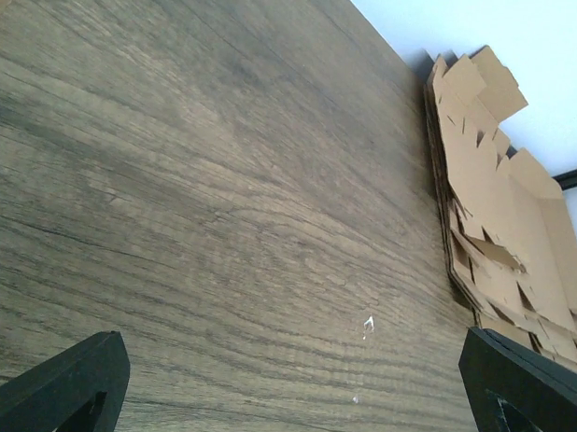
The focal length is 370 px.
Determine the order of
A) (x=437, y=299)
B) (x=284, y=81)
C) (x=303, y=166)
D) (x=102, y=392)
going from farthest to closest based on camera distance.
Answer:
(x=437, y=299) > (x=284, y=81) > (x=303, y=166) > (x=102, y=392)

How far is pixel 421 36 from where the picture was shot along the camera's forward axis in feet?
1.899

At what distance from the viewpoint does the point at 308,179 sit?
306 mm

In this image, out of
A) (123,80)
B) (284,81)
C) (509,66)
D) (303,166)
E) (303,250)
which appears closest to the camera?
(123,80)

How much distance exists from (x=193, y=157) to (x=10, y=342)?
13.4cm

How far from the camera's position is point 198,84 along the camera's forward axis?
0.255 meters

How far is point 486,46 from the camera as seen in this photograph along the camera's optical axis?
582 millimetres

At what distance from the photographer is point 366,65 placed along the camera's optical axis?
0.471 metres

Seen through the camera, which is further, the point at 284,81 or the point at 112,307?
the point at 284,81

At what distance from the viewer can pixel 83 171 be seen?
0.596 feet

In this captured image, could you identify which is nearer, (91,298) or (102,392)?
(102,392)

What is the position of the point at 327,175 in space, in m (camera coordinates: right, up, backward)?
(0.035, 0.036, -0.327)

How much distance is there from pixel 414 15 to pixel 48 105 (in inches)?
21.37

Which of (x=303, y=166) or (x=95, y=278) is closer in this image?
(x=95, y=278)

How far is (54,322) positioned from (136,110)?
0.123m

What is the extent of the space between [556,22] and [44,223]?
0.700 m

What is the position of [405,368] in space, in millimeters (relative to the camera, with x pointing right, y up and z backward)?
(102, -133, -315)

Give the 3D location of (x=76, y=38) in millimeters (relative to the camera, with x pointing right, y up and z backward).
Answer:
(-118, 98, -202)

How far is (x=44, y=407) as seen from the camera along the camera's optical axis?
0.214ft

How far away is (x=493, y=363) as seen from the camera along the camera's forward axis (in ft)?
0.260

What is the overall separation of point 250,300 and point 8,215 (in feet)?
0.427

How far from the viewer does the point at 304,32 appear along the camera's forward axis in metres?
0.386

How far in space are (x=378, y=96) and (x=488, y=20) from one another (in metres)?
0.250
